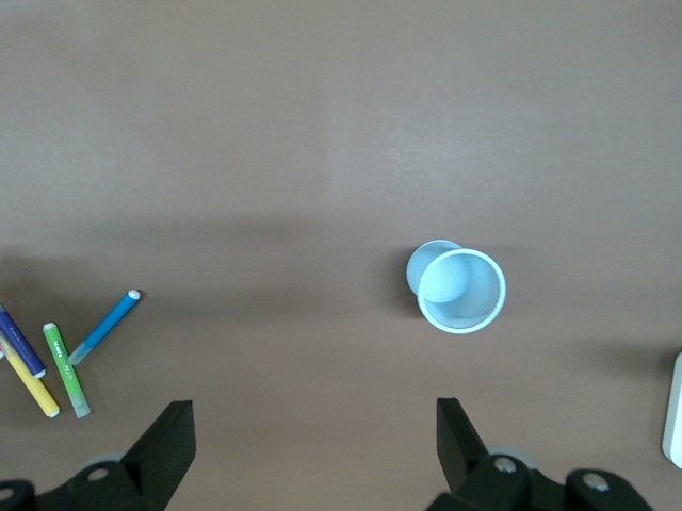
Prompt: Of the two upright gridlines in a rule-of-thirds overlay, which one, left or right, is more distant from the light blue cup?
[a] left [b] right
Response: a

Prompt: Someone who gets it right says the light blue cup is on which side of the gripper in the camera view, left or right?
[a] left [b] right
Response: b

